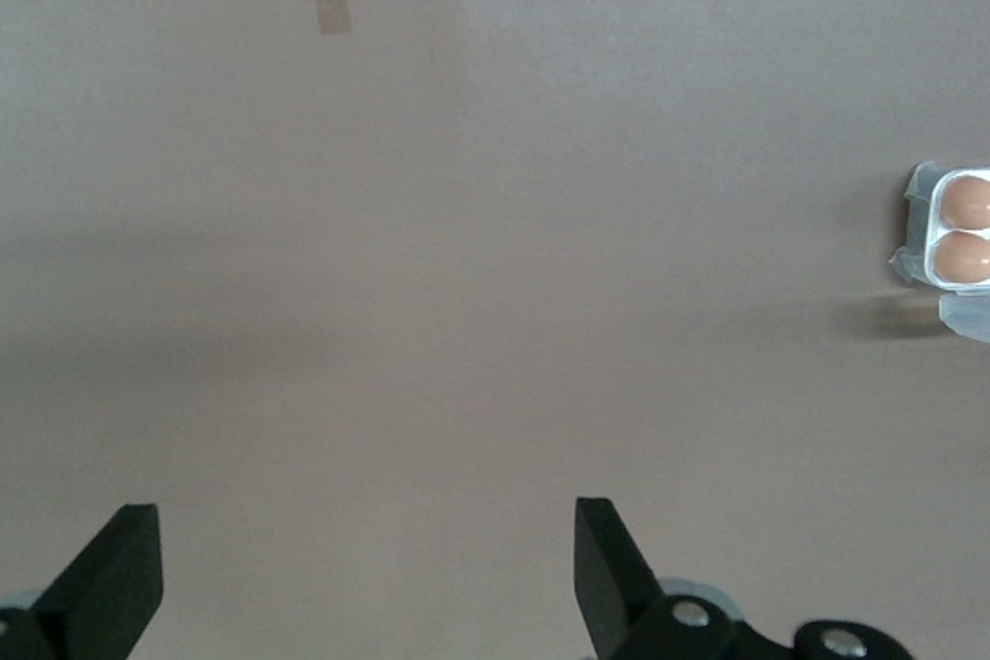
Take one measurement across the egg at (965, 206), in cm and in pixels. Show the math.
Physical size ≈ 4.1 cm
Edges: (965, 176), (965, 227)
Size in pixels = 227 - 176 = 51 px
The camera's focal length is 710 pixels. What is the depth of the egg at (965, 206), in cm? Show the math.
Distance from the camera = focal length · physical size / size in pixels = 710 · 4.1 / 51 = 57.1 cm
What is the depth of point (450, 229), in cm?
57.7
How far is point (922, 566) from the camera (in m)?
0.66
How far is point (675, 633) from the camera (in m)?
0.10
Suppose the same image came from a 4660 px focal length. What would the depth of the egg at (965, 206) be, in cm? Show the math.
Distance from the camera = focal length · physical size / size in pixels = 4660 · 4.1 / 51 = 374.6 cm
